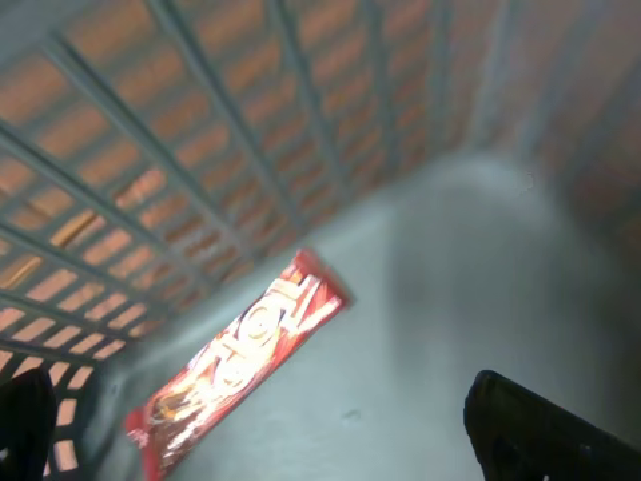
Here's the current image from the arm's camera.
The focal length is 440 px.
The arm's lateral step to align the jaws with the long red bar wrapper is 0.5 cm to the left.
Along the gripper's pointing direction, the long red bar wrapper lies ahead of the fingertips by 16.7 cm.
